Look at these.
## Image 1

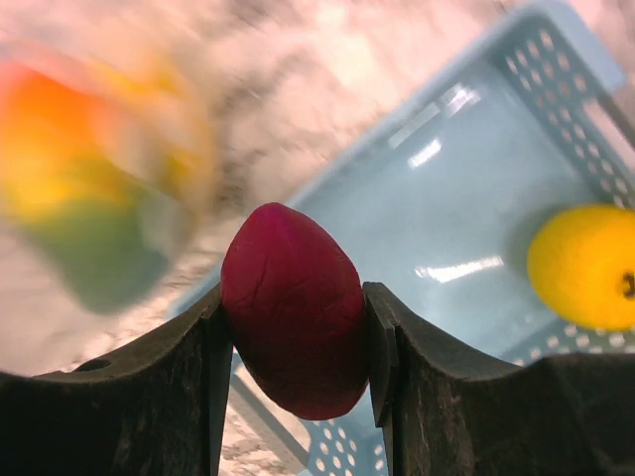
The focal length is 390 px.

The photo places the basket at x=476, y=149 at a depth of 0.288 m.
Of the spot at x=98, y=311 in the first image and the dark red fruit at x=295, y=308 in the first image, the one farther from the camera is the spot at x=98, y=311 in the first image.
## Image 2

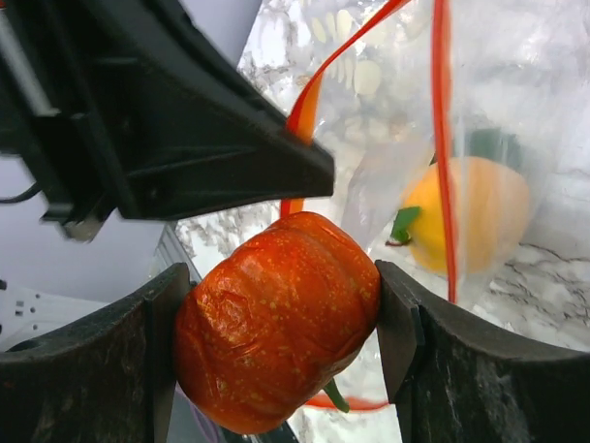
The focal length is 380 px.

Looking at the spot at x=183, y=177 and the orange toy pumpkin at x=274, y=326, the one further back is the spot at x=183, y=177.
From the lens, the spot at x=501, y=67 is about 0.338 m away.
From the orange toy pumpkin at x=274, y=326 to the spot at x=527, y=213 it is 0.279 m.
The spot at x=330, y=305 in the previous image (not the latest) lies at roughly 0.112 m from the camera.
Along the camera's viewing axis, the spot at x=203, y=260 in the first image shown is 0.336 m out.
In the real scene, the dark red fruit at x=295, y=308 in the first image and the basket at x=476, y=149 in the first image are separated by 0.233 m, point to point.
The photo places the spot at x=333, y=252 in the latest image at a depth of 0.119 m.
